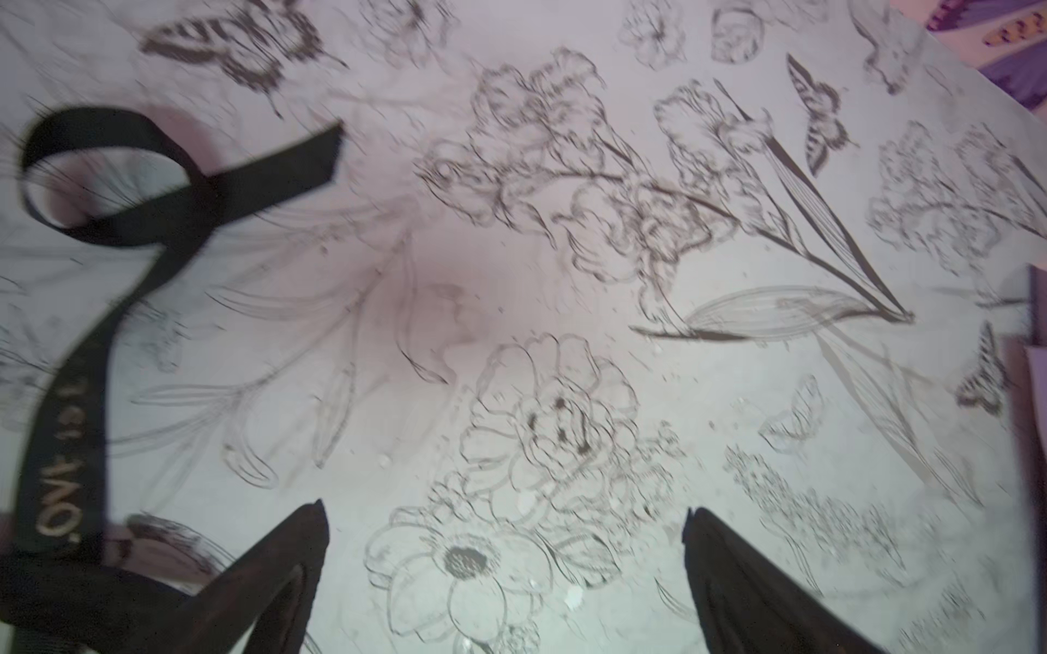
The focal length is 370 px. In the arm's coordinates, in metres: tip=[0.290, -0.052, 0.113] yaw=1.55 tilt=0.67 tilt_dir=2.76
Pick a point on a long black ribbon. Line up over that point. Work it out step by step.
Long black ribbon: at (74, 480)
Spot straight below the gripper: (445, 453)
Offset right in the image ≈ -0.150 m
Offset up in the image ≈ -0.001 m
Image right, in the arm's axes = (cos(yaw), sin(yaw)) = (cos(1.55), sin(1.55)) = (0.021, 1.000)
Image up, in the arm's axes = (-sin(yaw), cos(yaw)) = (-1.000, 0.021)
Move = offset right × image right + offset up × image up = -0.150 × (0.021, 1.000) + (-0.001) × (-1.000, 0.021) = (-0.002, -0.150) m
Goal = tip + move = (0.290, -0.052) + (-0.002, -0.150) = (0.288, -0.202) m
Distance to move = √((-0.002)² + (-0.150)²) = 0.150 m
Lined up to begin with (within 0.02 m)? 0.150 ≥ 0.02, so no
